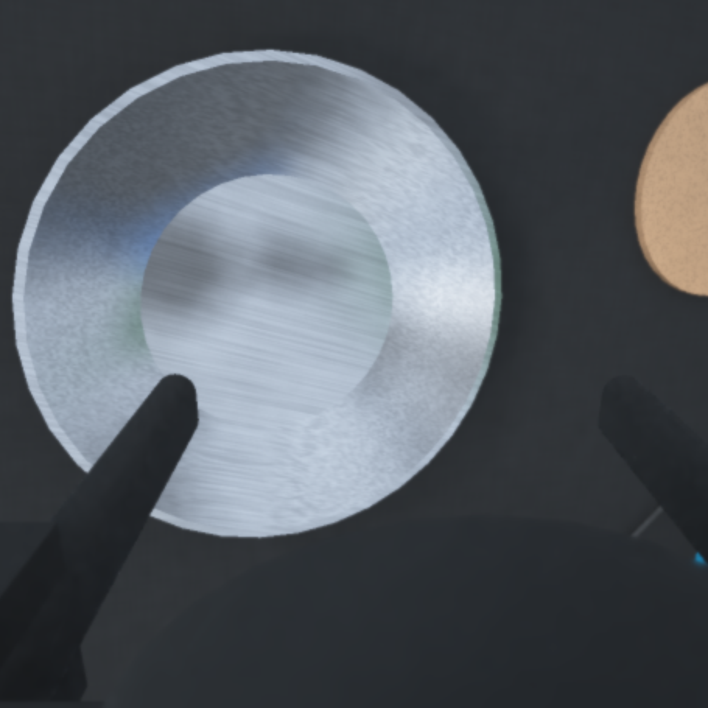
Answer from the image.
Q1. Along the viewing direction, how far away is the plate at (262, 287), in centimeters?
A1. 23.6 cm.

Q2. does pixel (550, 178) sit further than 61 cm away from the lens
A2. No.

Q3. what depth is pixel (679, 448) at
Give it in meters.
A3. 0.120 m.

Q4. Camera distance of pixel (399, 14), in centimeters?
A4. 23.0 cm.

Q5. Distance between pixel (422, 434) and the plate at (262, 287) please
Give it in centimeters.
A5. 8.7 cm.

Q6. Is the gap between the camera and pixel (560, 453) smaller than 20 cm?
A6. No.

